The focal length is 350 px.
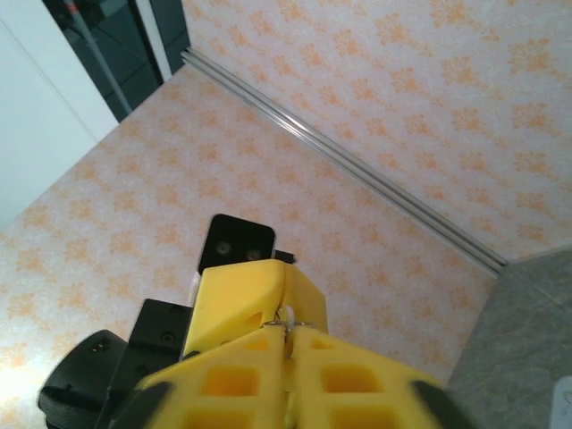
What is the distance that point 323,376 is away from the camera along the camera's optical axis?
2.78 inches

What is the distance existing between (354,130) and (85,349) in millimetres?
691

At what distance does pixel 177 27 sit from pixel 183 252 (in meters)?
2.83

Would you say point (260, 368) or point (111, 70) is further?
point (111, 70)

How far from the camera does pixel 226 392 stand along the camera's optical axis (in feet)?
0.24

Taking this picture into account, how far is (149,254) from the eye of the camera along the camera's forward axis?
752mm

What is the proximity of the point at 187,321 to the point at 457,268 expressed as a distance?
31.11 inches

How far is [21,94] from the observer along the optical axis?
1.73m

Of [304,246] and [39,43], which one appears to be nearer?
[304,246]

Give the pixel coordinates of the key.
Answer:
[289,318]

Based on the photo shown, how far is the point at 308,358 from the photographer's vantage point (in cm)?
7.3

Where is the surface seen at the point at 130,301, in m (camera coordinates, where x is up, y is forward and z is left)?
(-0.185, 0.715, 0.328)

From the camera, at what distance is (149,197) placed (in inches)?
31.43

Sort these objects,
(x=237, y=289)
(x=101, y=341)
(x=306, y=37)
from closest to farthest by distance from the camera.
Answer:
(x=237, y=289)
(x=101, y=341)
(x=306, y=37)

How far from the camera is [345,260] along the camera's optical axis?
2.622 ft

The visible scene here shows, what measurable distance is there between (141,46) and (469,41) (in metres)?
2.90

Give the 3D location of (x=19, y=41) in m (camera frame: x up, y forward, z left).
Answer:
(0.793, 1.618, 1.262)

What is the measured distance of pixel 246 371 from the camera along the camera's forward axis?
7.2cm
